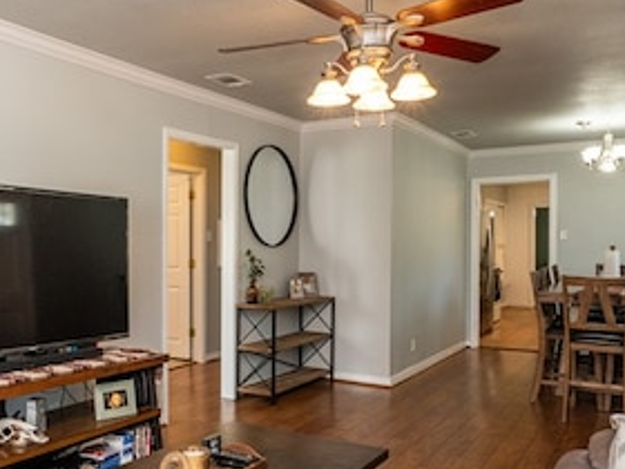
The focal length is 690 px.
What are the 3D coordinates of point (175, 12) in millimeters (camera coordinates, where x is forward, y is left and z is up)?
(3388, 687, 1093)

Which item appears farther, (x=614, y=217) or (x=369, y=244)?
(x=614, y=217)

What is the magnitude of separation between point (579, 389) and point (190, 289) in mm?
3862

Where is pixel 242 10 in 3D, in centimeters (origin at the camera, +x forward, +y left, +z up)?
(339, 36, 109)

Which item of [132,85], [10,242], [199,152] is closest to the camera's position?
[10,242]

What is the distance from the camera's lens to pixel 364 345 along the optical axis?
6.34m

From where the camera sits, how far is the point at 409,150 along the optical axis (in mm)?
6658

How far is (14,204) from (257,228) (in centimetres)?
296

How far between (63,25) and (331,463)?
2.55 metres

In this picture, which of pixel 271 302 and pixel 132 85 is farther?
pixel 271 302

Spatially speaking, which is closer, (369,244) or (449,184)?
(369,244)

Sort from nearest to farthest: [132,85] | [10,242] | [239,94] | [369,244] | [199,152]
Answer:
[10,242] < [132,85] < [239,94] < [369,244] < [199,152]

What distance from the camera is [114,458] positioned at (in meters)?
3.45

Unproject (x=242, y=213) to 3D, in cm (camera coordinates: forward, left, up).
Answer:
(572, 60, 17)

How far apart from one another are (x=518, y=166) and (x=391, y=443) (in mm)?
4847

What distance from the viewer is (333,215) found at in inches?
255

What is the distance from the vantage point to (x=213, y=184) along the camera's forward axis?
759 cm

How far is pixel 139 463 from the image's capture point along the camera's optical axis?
257cm

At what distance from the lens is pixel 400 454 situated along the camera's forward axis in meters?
4.26

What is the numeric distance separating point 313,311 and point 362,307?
482mm

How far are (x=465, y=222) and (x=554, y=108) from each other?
2.69 meters

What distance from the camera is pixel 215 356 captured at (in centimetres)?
750

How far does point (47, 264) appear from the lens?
3.34 m
